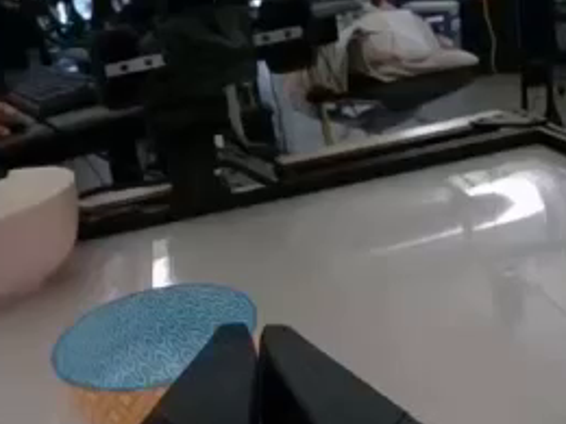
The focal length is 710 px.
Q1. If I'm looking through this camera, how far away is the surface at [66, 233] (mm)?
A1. Somewhere near 585 mm.

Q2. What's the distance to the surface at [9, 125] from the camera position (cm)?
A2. I'd say 112.8 cm.

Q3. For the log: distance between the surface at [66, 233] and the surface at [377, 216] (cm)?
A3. About 27.9 cm apart.

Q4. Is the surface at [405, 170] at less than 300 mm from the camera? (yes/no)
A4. no

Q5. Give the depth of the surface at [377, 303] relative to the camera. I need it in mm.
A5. About 504 mm from the camera.

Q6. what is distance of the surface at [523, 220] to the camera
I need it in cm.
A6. It's roughly 60.5 cm from the lens.

